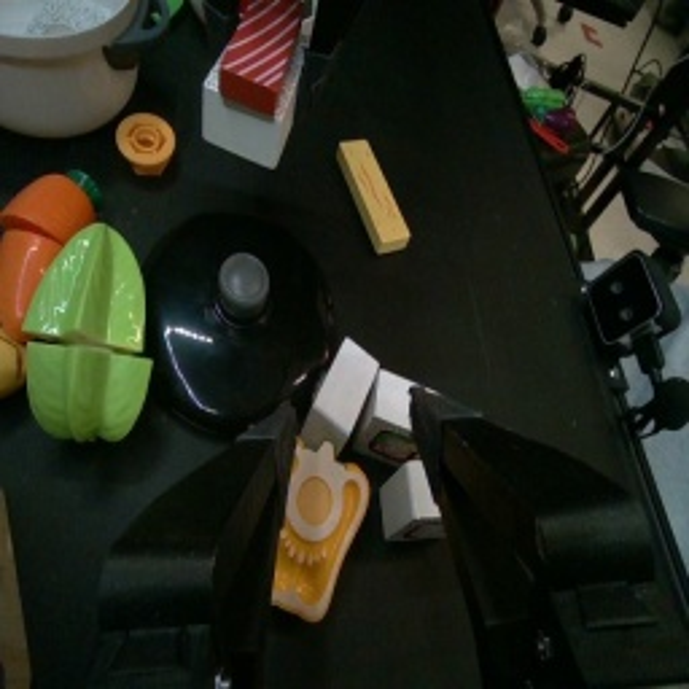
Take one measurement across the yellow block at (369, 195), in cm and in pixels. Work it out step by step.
Real size ≈ 2.8 cm
Opposite edges: (356, 202), (388, 188)
Size in pixels = √((388 − 356)² + (202 − 188)²) = 35 px
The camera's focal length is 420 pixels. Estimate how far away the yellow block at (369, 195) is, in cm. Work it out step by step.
Distance from the camera = focal length × real size ÷ size in pixels = 420 × 2.8 ÷ 35 = 33.6 cm
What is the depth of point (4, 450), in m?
0.20
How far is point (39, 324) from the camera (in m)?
0.17
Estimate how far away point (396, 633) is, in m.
0.22
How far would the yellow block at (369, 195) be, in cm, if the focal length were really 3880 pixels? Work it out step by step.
Distance from the camera = focal length × real size ÷ size in pixels = 3880 × 2.8 ÷ 35 = 310.4 cm
